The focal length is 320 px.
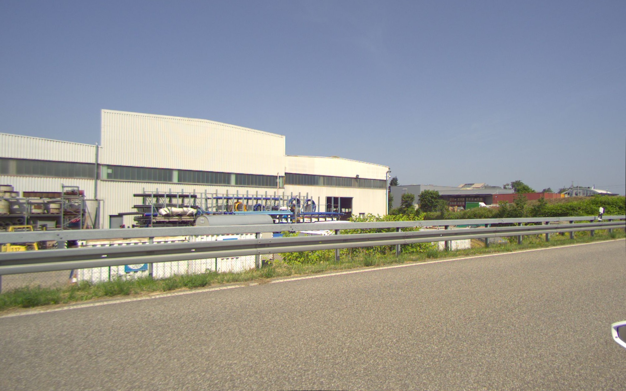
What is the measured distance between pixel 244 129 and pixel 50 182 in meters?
19.6

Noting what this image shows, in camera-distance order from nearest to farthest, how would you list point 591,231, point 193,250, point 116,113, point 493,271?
1. point 193,250
2. point 493,271
3. point 591,231
4. point 116,113

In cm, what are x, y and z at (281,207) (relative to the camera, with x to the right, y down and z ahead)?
(-354, 99, 3339)

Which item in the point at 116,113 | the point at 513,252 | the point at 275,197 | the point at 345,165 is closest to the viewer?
the point at 513,252

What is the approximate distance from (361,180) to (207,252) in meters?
45.7

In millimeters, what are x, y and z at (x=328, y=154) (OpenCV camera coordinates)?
(1954, -5990, 46745)

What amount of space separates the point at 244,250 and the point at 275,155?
36531mm

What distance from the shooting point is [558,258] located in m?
8.19

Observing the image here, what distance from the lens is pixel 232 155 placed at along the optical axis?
127 ft

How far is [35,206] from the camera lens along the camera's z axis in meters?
27.4

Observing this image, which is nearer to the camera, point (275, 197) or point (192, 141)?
point (192, 141)

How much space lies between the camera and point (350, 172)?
49.2 metres

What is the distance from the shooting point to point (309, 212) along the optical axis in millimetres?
39557

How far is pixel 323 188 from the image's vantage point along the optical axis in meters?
46.3

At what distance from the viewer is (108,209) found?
31.4 m

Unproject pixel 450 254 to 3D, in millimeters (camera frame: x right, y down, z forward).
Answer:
(3537, 1434, 8436)

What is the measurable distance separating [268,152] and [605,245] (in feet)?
115

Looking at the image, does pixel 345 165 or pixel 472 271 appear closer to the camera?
pixel 472 271

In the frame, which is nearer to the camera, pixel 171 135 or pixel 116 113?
pixel 116 113

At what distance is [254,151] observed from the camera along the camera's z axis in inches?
1581

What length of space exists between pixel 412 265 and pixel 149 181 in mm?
33037

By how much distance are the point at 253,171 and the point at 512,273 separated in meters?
36.1

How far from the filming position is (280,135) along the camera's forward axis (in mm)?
42264
